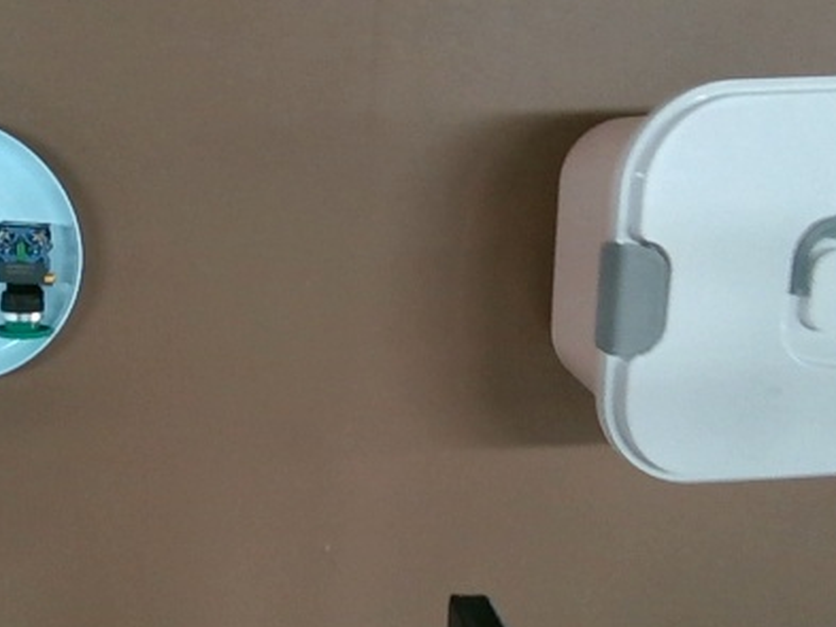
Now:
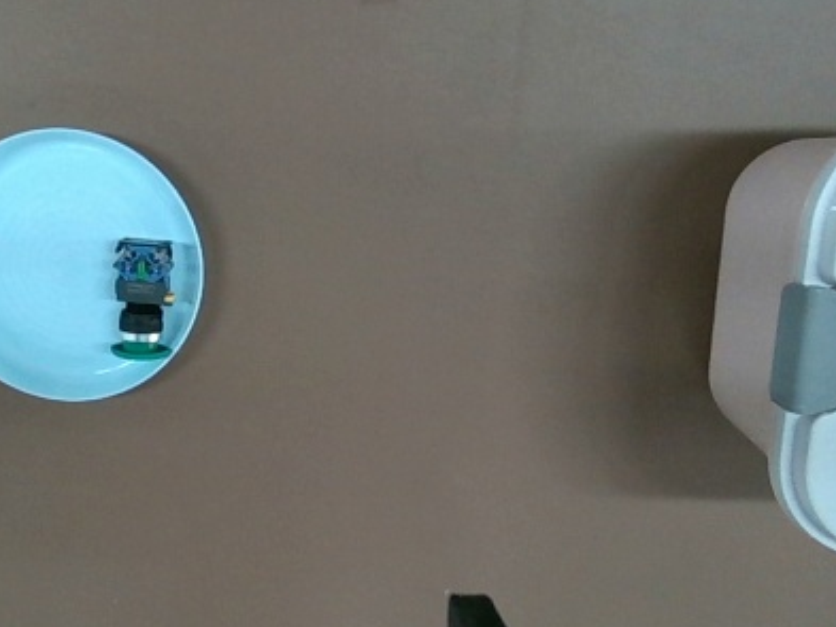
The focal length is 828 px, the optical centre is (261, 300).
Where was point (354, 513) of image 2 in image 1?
[237, 477]
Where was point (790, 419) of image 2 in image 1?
[611, 362]
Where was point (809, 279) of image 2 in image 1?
[621, 238]
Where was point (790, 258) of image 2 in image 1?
[606, 220]
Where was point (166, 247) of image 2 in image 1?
[45, 229]
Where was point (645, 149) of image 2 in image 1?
[488, 128]
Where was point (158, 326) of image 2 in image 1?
[39, 305]
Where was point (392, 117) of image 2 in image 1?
[258, 101]
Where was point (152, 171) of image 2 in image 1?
[27, 154]
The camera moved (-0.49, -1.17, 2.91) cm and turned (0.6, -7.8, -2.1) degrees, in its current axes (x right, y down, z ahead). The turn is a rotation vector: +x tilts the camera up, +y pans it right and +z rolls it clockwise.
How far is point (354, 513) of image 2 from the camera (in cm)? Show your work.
Match in image 1: (237, 477)
Lens distortion: small
Corrected for the turn = (237, 477) rotated by (-0.6, 7.8, 2.1) degrees = (343, 488)
Disparity in y = 488 - 513 = -25 px
Pixels from centre = 488 - 300 = 188 px
Depth = (focal length · move down - pixels from centre · move ahead) / disparity = (828 · (-1.17) - 188 · 2.91) / (-25) = (-968.76 - 547.08) / (-25) = -1515.84 / (-25) = 60.6 cm
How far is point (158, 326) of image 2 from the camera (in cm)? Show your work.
Match in image 1: (39, 305)
Lens distortion: small
Corrected for the turn = (39, 305) rotated by (-0.6, 7.8, 2.1) degrees = (156, 308)
Disparity in y = 308 - 326 = -18 px
Pixels from centre = 308 - 300 = 8 px
Depth = (focal length · move down - pixels from centre · move ahead) / disparity = (828 · (-1.17) - 8 · 2.91) / (-18) = (-968.76 - 23.28) / (-18) = -992.04 / (-18) = 55.1 cm
